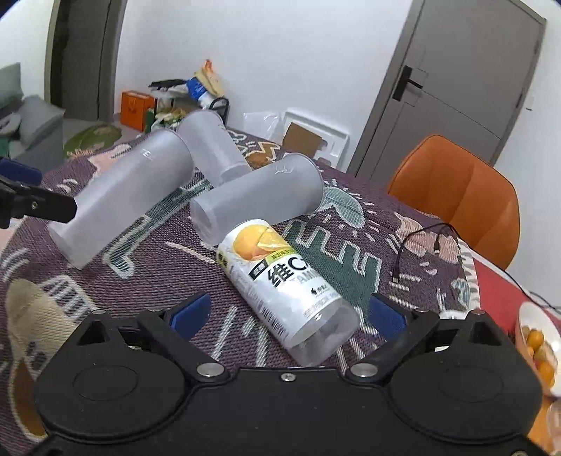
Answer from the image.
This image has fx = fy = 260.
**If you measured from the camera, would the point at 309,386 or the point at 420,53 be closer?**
The point at 309,386.

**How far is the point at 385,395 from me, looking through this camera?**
About 1.9 inches.

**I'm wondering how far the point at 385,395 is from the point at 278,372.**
About 1.0 inches.

